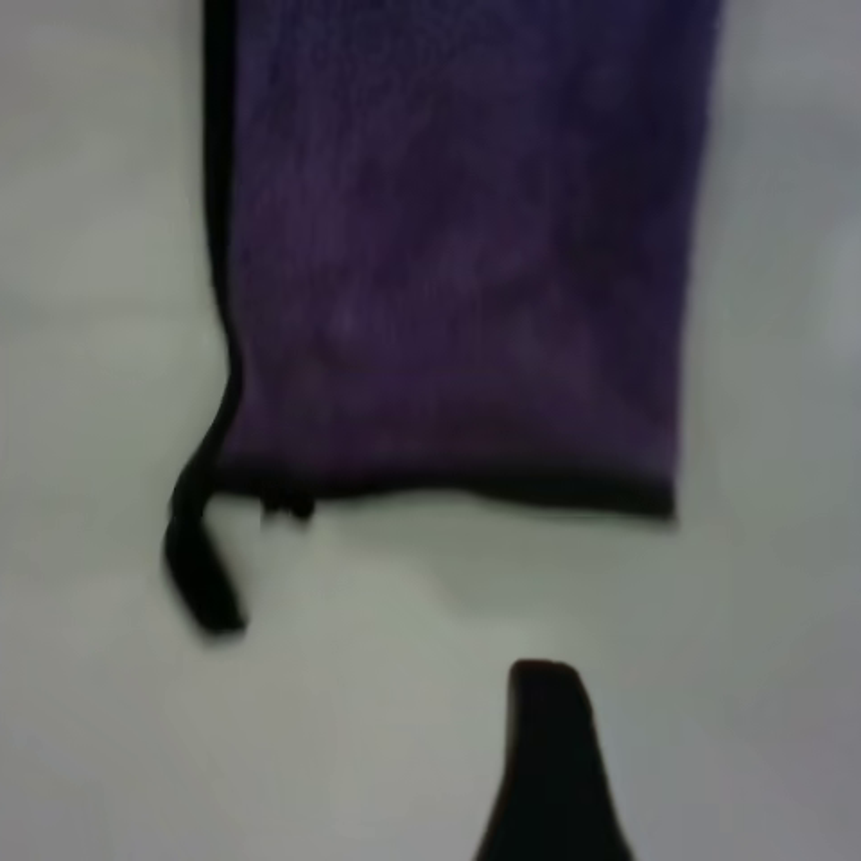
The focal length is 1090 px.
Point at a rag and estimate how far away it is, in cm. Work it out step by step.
Position in the image: (456, 250)
Opposite edges: (217, 299), (680, 333)
Span in pixels = sqrt((680 - 217)^2 + (333 - 299)^2) = 464 px
True span ≈ 10.8 cm
Depth = focal length * true span / span in pixels = 1090 * 10.8 / 464 = 25.4 cm
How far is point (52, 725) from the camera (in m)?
0.275
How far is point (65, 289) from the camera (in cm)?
26.3
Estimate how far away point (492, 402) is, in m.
0.249
